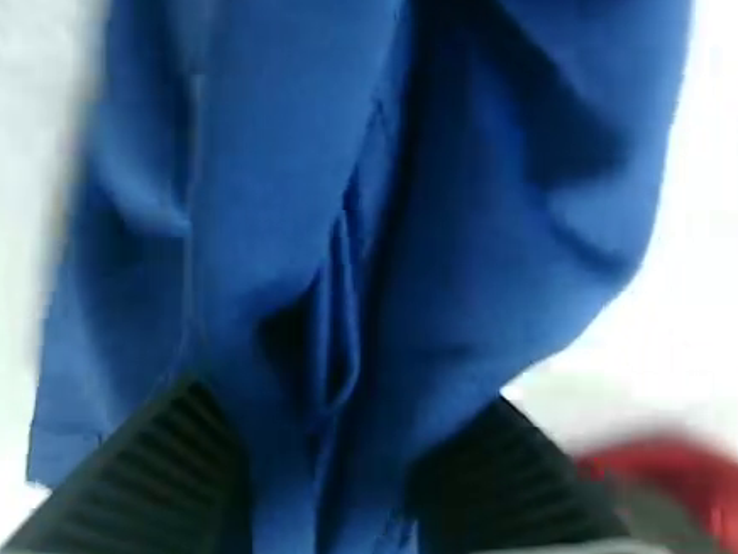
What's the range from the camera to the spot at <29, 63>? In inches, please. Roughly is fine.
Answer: approx. 8 inches
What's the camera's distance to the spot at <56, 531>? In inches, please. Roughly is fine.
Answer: approx. 3 inches
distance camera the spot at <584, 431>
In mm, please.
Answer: approx. 270 millimetres
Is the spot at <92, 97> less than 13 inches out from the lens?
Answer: yes
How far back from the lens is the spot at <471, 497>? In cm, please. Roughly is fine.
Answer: approx. 10 centimetres
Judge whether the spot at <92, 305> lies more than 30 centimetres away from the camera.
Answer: no
